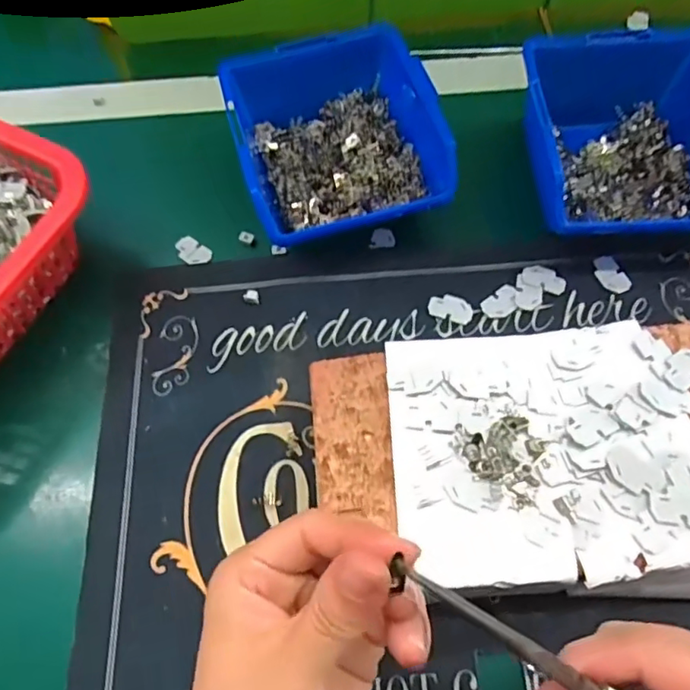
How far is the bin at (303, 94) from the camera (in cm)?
36.1
